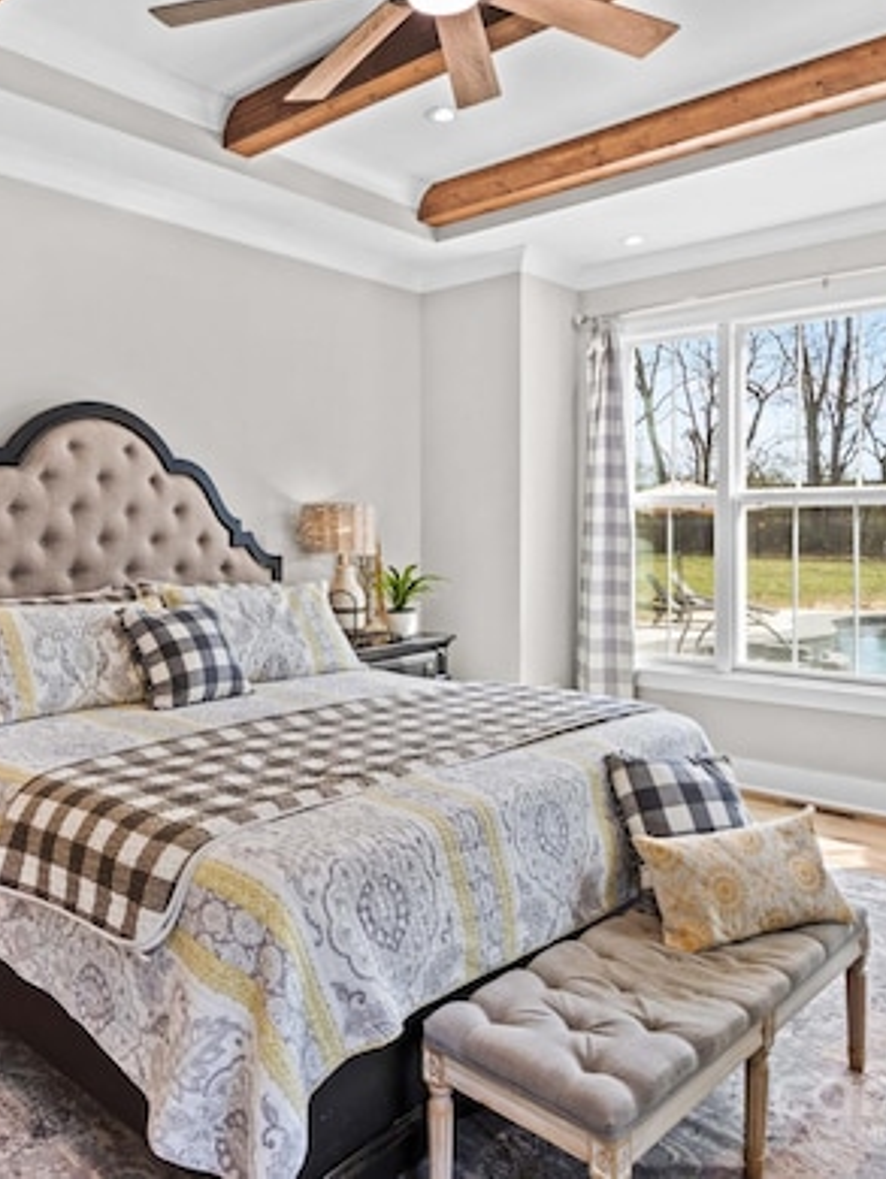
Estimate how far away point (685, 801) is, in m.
2.445
